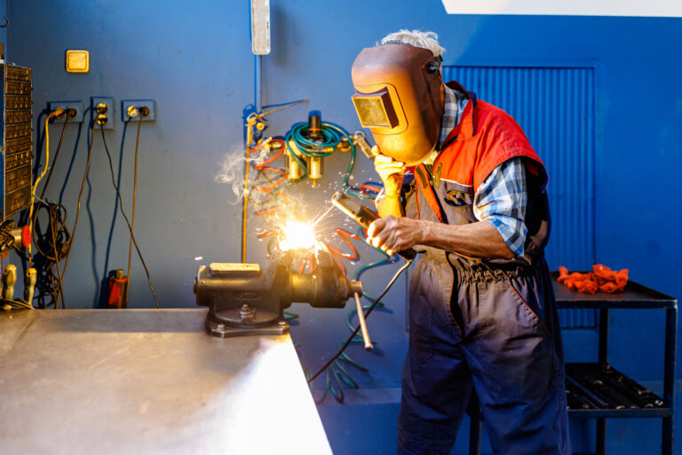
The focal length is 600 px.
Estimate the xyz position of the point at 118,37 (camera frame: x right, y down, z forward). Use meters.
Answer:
(-0.92, -0.79, 2.49)

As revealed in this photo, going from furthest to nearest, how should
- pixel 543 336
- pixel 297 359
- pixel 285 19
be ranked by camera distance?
pixel 285 19
pixel 543 336
pixel 297 359

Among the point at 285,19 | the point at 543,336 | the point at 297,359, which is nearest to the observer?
the point at 297,359

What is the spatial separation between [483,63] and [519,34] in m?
0.21

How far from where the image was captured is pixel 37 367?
4.24 feet

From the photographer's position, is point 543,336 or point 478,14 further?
point 478,14

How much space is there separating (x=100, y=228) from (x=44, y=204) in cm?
24

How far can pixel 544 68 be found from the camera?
106 inches

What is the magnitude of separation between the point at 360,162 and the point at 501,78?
73 centimetres

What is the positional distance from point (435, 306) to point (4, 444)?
1.23 metres

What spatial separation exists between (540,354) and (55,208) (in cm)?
198

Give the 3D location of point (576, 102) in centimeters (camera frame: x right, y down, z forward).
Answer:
(106, -56, 269)

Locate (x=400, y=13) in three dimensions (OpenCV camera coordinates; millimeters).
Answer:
(255, -921, 2588)

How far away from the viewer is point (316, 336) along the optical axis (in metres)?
2.67

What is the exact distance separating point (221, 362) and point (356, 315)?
54.6 inches

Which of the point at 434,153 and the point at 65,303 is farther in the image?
the point at 65,303

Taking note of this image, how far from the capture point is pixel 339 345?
2.68m

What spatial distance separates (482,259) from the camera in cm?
172

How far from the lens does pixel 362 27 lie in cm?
258

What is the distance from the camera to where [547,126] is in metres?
2.69

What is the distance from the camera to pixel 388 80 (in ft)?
5.20

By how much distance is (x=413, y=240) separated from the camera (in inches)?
64.4

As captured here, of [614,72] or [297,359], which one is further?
[614,72]
